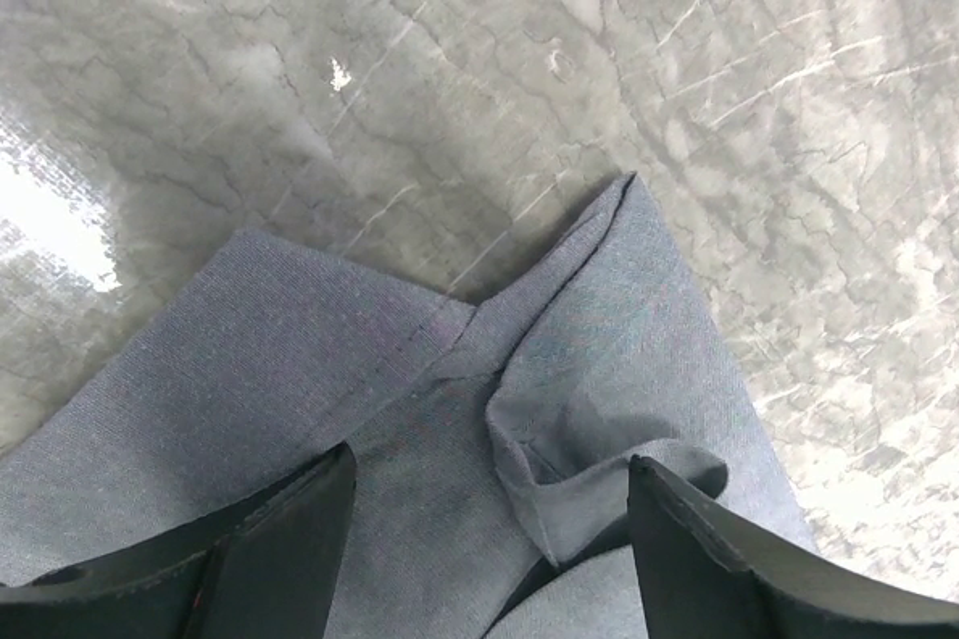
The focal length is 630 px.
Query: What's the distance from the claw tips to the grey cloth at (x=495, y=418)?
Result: 0.013 m
